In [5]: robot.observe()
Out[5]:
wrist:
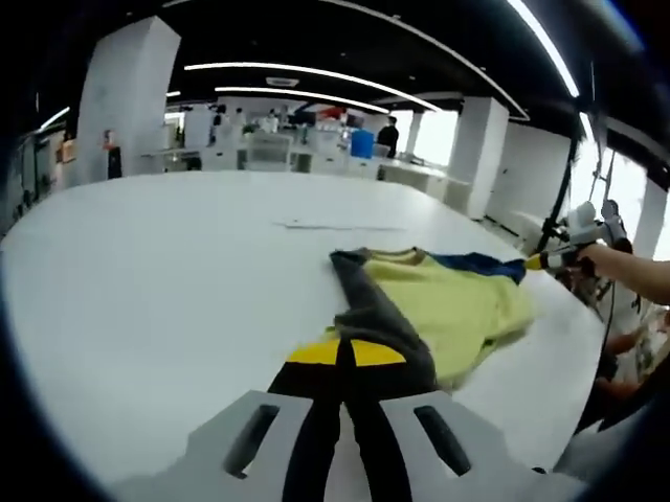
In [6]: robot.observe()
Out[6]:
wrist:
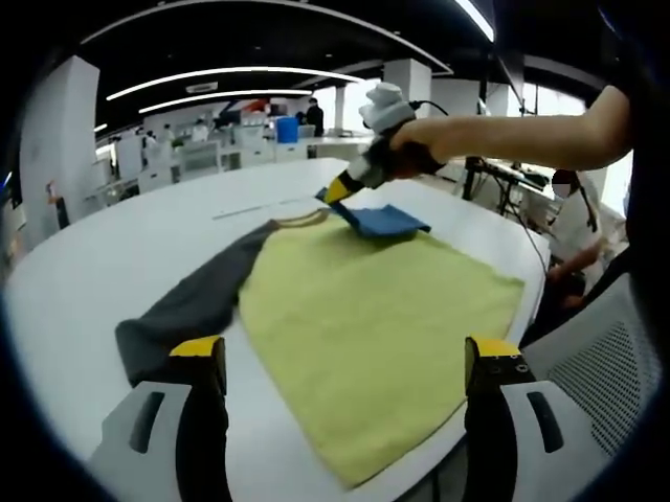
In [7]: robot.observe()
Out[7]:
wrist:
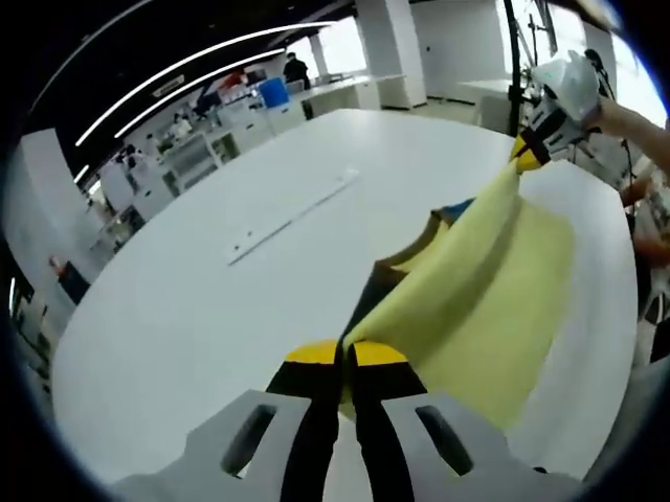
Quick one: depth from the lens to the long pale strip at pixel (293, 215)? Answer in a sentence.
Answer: In this image, the depth of the long pale strip at pixel (293, 215) is roughly 37.0 centimeters.
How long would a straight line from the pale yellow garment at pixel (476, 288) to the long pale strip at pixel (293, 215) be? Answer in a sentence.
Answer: Between the pale yellow garment at pixel (476, 288) and the long pale strip at pixel (293, 215), the distance is 29.9 centimeters.
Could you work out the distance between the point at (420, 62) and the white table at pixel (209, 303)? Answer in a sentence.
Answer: Measured point to point, the point at (420, 62) and the white table at pixel (209, 303) are 498.6 centimeters apart.
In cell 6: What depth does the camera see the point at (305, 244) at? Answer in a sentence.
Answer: The distance from the camera to the point at (305, 244) is 36.9 centimeters.
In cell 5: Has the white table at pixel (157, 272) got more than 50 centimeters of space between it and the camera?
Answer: no
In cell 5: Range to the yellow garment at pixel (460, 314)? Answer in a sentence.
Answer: The distance from the camera to the yellow garment at pixel (460, 314) is 26.8 centimeters.
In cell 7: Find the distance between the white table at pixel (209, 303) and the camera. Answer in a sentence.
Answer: The depth of the white table at pixel (209, 303) is 27.2 centimeters.
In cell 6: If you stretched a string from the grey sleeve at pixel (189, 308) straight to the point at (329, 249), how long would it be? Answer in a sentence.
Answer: The point at (329, 249) lies at a distance from the grey sleeve at pixel (189, 308) of about 23.1 centimeters.
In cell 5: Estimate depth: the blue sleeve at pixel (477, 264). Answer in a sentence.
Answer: From the lens, the blue sleeve at pixel (477, 264) is about 39.5 centimeters away.
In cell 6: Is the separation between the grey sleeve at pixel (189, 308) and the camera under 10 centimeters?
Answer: no
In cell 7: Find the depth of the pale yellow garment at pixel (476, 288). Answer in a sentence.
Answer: The range from the camera to the pale yellow garment at pixel (476, 288) is 17.9 centimeters.
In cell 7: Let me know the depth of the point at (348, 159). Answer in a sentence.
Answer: Relative to the camera, the point at (348, 159) sits at a depth of 48.1 centimeters.
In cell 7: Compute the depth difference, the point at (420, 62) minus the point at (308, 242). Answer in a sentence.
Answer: From the viewpoint, the point at (420, 62) is farther than the point at (308, 242) by approximately 277.3 centimeters.
